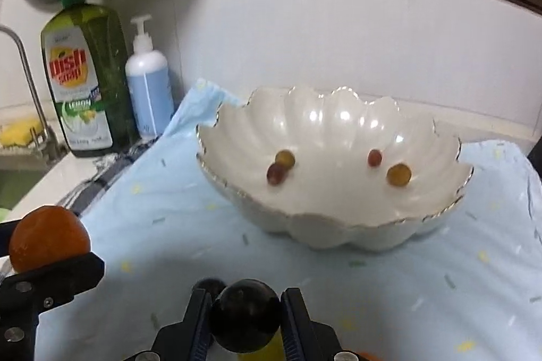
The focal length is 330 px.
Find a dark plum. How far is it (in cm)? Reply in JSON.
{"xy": [246, 314], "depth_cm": 10.6}
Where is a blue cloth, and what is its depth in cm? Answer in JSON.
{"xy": [427, 295], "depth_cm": 23.4}
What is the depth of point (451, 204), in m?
0.225
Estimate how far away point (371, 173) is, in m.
0.365
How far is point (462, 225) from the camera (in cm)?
29.3
